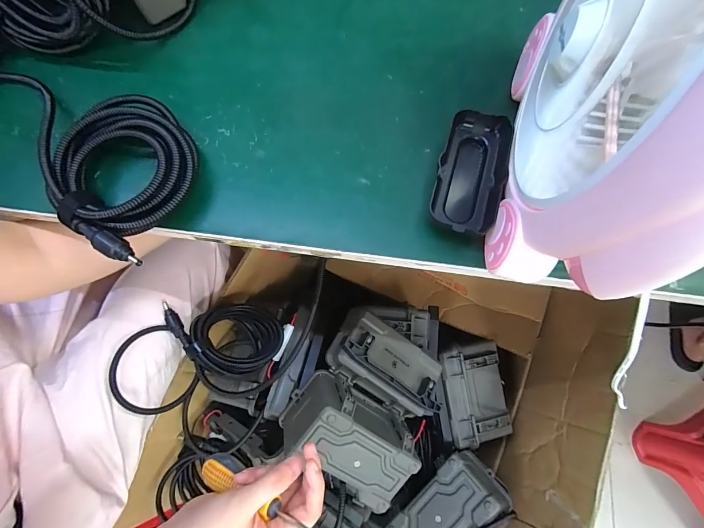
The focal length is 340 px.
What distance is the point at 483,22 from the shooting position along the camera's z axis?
34.8 cm

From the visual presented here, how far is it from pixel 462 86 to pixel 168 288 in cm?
43.5

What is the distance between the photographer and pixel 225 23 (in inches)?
13.93

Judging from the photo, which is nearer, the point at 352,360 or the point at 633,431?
the point at 352,360

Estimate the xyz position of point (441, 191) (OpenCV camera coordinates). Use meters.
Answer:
(0.076, -0.061, 0.285)

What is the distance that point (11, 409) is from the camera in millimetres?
359

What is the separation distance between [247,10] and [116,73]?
15.0 centimetres

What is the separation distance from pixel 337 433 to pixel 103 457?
0.878ft

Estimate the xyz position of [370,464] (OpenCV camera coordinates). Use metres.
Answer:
(0.023, 0.249, 0.418)

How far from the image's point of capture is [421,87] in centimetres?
32.7

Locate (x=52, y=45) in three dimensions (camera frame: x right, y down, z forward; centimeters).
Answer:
(-30.0, -21.9, 33.7)

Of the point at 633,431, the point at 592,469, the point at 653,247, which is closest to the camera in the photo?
the point at 653,247

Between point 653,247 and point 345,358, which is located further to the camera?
point 345,358

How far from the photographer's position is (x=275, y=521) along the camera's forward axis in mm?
284

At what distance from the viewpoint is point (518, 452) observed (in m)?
0.59

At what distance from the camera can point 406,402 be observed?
48.1 cm

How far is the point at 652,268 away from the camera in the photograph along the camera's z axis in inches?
5.26

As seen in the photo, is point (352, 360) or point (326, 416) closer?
point (326, 416)

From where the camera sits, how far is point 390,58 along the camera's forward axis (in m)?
0.33

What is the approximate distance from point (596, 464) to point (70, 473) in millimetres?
626

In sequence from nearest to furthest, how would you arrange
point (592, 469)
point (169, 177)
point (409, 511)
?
1. point (169, 177)
2. point (592, 469)
3. point (409, 511)

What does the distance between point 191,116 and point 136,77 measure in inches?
3.11

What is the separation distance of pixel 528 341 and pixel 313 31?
59.3cm
